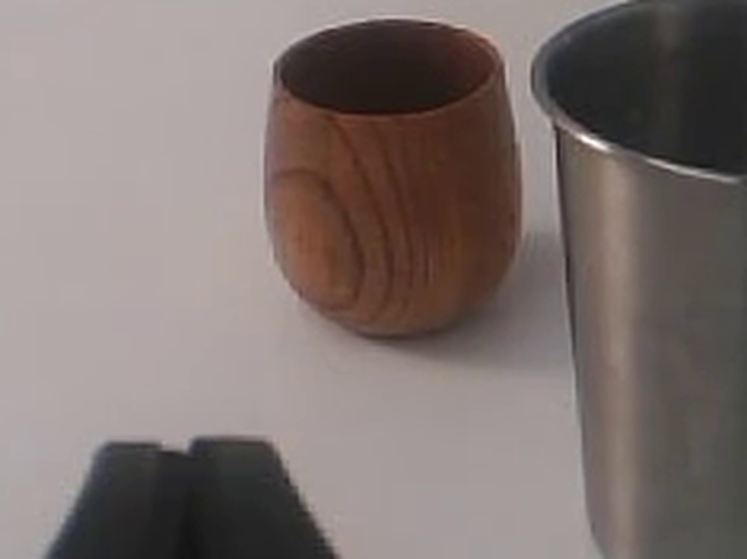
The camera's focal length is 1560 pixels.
Q1. Measured side to side, is the small cup @ x=392, y=173 larger than 6 inches? True or false?
A1. False.

